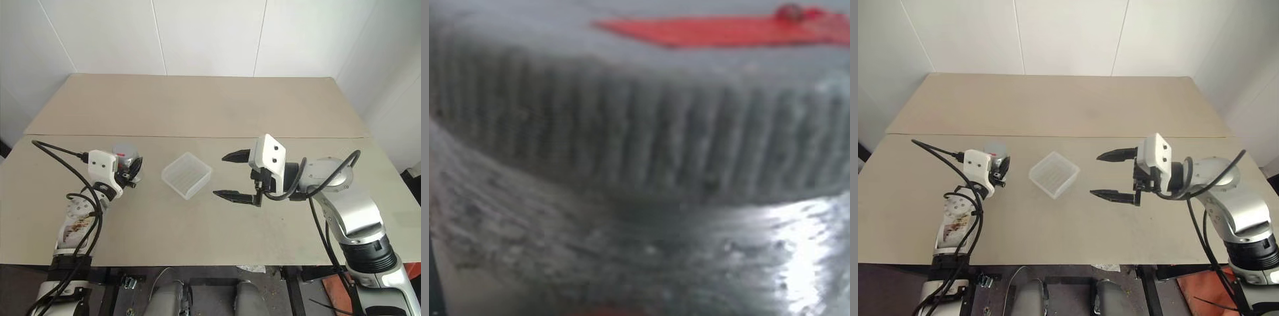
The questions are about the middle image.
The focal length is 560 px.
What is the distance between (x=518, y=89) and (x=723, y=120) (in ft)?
0.058

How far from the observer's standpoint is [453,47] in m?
0.049

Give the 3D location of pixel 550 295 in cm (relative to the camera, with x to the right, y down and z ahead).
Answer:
(-0.9, 1.4, 5.5)

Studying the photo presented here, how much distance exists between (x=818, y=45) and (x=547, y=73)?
0.97 inches

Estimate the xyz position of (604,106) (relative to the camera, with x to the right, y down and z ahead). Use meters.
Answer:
(-0.003, -0.004, 0.048)

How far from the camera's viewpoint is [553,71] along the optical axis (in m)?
0.047

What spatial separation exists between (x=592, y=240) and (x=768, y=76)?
22 millimetres

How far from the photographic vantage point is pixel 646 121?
0.157 feet

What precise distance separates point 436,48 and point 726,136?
28mm

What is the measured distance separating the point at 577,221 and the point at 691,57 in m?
0.019

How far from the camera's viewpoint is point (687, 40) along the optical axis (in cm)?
5.1

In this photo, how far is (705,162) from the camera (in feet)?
0.165

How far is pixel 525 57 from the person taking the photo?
47 mm

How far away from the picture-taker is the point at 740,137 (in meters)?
0.049

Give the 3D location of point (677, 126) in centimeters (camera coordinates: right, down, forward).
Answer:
(0.3, -0.3, 4.8)

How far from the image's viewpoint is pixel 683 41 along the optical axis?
0.166 ft

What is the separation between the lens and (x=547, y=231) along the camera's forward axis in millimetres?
55
